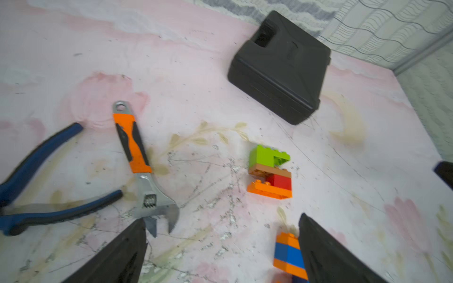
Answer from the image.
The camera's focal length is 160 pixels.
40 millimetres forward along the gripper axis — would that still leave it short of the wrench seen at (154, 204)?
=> yes
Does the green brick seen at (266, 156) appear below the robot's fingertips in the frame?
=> no
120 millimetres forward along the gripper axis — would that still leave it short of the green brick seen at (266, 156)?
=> yes
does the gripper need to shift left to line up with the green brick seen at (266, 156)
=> no
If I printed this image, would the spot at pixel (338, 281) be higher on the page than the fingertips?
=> no
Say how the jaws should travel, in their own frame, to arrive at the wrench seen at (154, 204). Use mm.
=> 90 millimetres left, 81 millimetres down and 88 millimetres forward
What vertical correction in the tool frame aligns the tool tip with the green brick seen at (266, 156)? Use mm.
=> 57 millimetres down
